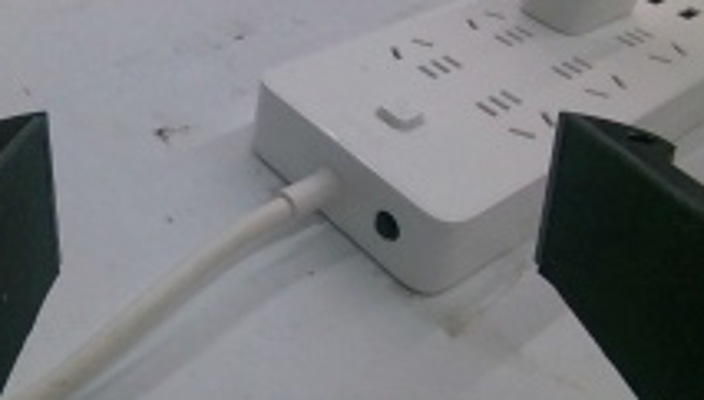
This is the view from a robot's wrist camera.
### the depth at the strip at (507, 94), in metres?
Roughly 0.249 metres.

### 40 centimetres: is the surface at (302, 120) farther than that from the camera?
No.

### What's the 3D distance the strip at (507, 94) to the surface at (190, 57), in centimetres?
Roughly 12.7 centimetres.

